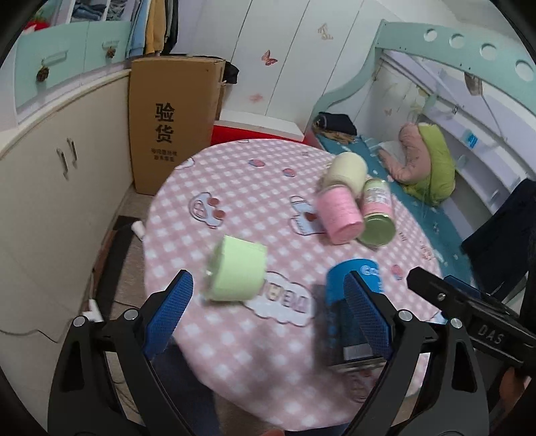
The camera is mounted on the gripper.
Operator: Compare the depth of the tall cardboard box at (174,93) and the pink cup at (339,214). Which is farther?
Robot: tall cardboard box
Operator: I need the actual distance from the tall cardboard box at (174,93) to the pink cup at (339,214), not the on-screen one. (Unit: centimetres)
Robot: 90.3
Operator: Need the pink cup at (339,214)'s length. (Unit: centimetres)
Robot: 8.4
